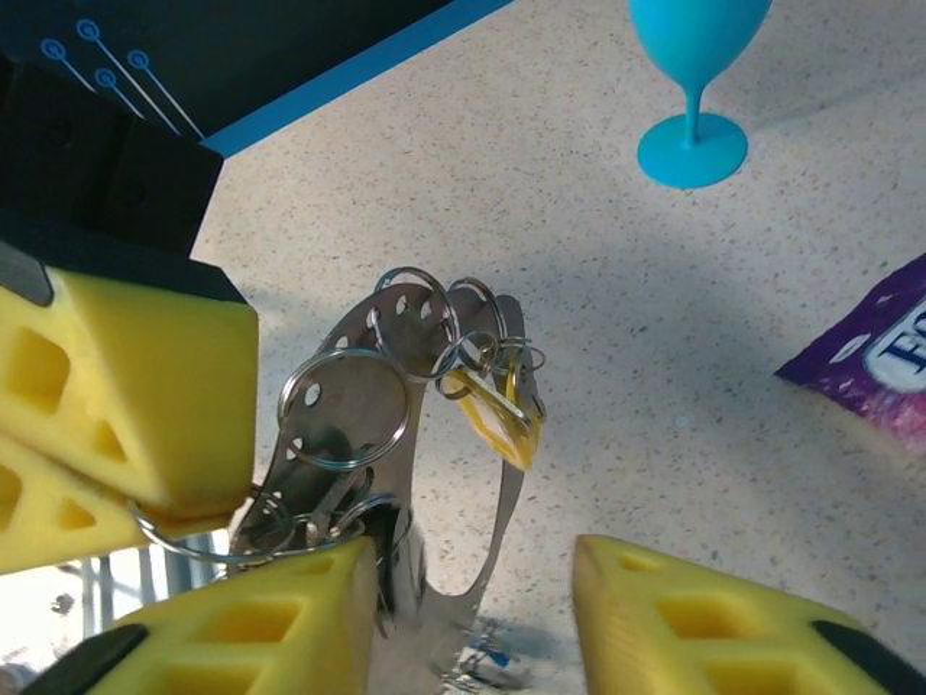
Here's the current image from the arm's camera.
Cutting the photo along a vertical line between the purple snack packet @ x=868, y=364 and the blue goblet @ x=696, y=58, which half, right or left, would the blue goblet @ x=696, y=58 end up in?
Left.
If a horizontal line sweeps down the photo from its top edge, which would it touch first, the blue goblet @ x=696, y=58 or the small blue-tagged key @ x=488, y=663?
The blue goblet.
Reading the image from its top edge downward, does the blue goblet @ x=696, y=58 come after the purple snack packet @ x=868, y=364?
No.
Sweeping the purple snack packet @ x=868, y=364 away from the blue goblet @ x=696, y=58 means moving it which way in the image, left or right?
Right.
